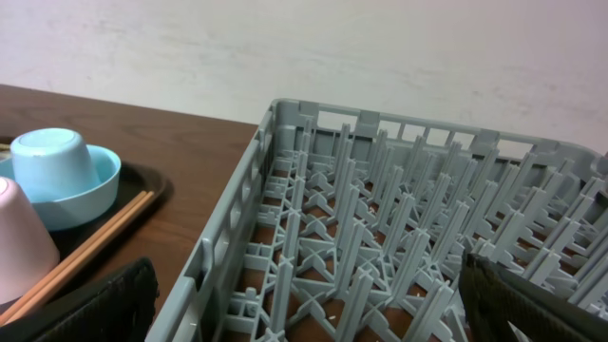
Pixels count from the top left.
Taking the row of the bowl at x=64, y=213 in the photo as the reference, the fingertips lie below it.
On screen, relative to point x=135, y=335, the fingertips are higher.
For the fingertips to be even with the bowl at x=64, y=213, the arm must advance 18 centimeters.
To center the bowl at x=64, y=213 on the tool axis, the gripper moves 23 centimeters to the left and 9 centimeters down.
